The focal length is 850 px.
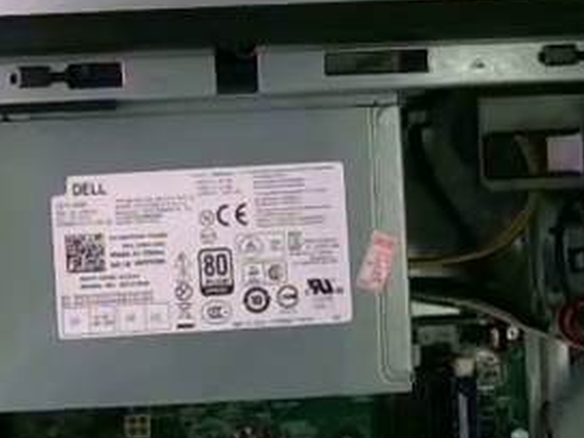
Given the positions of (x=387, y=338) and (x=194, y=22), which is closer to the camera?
(x=194, y=22)

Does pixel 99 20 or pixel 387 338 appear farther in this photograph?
pixel 387 338

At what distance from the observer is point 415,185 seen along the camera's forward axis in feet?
1.27

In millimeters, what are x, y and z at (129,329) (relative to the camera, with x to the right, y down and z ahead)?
(-42, 29, 220)

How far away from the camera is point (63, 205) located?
8.46 inches

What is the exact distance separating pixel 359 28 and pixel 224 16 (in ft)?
0.11

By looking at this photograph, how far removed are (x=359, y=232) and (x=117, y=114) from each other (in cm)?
7.1

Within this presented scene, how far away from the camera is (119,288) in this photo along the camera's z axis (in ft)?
0.72

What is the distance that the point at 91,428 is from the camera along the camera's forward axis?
0.36 metres

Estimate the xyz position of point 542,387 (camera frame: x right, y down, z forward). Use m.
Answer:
(0.107, 0.072, 0.394)

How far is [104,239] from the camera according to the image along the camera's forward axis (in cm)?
21.7

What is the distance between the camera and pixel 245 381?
226 millimetres

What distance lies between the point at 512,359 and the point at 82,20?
0.26m

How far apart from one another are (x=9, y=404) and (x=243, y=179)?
0.08 m

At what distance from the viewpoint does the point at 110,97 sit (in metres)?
0.21

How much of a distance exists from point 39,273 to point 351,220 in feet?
0.27

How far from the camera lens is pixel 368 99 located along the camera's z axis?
22.7 cm

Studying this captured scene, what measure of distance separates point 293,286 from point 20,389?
0.248 feet

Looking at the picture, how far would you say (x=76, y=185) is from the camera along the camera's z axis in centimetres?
21.5

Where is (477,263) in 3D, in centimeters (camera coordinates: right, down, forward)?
(7.9, 1.8, 38.9)
